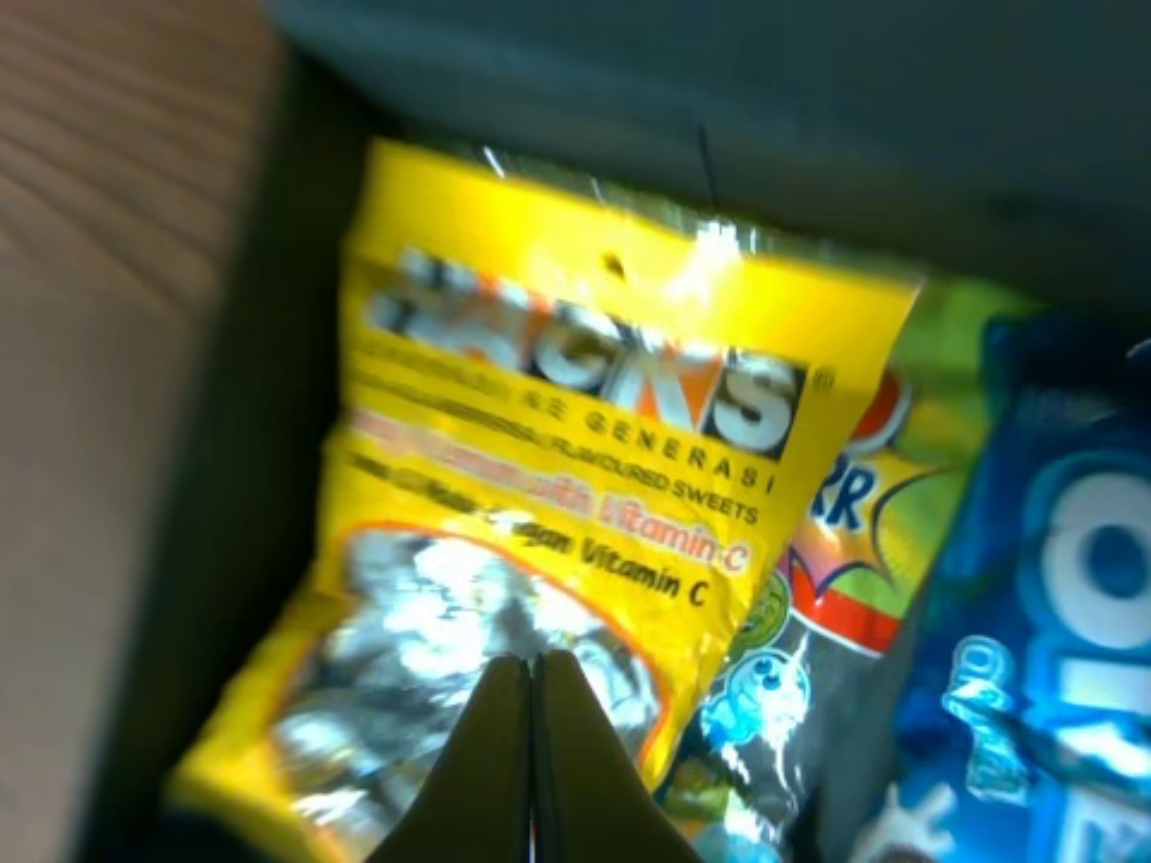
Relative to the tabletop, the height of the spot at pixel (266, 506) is 0.055 meters.
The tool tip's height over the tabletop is 0.106 meters.
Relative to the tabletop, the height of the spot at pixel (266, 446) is 0.059 meters.
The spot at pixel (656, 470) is 0.048 meters above the tabletop.
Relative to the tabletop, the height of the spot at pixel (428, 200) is 0.046 meters.
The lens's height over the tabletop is 0.195 meters.
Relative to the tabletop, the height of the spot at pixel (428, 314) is 0.049 meters.
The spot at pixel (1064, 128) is 0.074 meters above the tabletop.
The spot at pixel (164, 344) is 0.000 meters above the tabletop.
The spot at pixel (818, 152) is 0.076 meters above the tabletop.
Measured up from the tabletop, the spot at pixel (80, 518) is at 0.000 meters.
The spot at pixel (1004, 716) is 0.040 meters above the tabletop.
